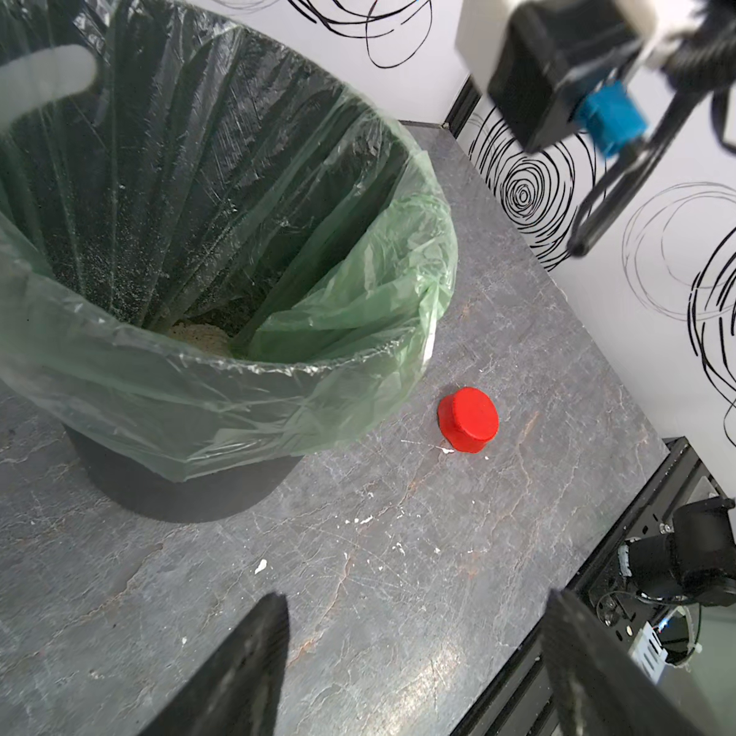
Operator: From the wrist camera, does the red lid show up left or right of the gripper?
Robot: Right.
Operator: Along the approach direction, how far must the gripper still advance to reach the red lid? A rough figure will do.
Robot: 13 inches.
